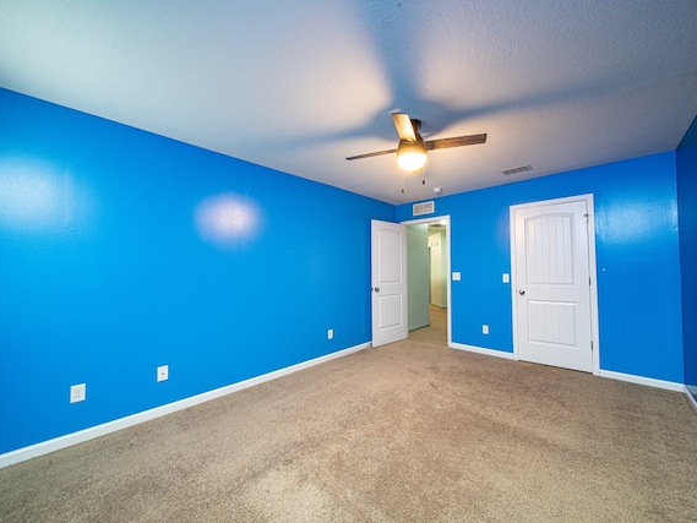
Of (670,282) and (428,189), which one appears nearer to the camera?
(670,282)

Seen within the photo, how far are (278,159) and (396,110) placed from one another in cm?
151

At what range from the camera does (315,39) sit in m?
1.42

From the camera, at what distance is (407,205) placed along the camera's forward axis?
4895 millimetres

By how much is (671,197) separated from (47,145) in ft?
18.1

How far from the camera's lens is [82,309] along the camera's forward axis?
2165 mm

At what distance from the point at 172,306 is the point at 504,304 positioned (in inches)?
159

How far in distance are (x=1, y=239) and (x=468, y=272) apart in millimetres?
4726

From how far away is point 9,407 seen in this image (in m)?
1.91

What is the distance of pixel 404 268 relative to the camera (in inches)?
188

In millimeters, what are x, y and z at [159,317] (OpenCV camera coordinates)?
(-1661, 500, 2502)

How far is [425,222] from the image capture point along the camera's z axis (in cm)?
465

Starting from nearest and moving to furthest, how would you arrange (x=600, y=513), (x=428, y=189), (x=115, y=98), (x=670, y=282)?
(x=600, y=513) < (x=115, y=98) < (x=670, y=282) < (x=428, y=189)

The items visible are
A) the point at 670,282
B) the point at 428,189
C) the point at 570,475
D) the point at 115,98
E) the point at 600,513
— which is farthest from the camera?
the point at 428,189

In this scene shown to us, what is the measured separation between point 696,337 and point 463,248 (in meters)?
2.49

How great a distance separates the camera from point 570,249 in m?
3.19

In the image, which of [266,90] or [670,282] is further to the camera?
[670,282]

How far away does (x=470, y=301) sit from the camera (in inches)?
160

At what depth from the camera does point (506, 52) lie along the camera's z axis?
144cm

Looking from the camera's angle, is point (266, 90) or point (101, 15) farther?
point (266, 90)

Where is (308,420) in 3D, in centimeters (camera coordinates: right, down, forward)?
(-32, 134, 228)

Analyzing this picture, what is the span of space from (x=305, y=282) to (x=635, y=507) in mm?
3235

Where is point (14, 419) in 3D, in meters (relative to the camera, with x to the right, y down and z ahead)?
(-2.20, 1.05, 1.92)
